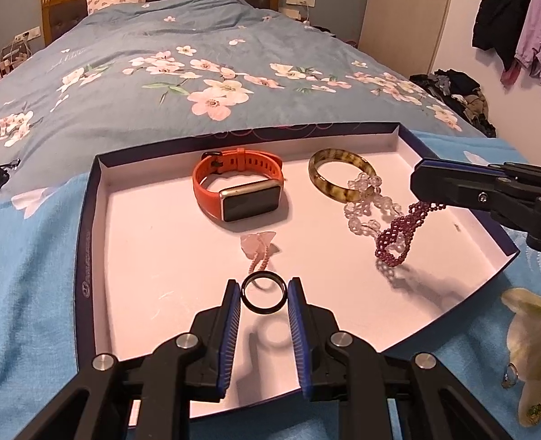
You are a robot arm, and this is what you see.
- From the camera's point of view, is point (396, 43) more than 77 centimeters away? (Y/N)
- Y
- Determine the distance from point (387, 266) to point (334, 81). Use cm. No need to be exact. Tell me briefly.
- Best guess: 65 centimeters.
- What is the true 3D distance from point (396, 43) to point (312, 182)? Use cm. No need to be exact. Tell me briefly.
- It's about 225 centimeters.
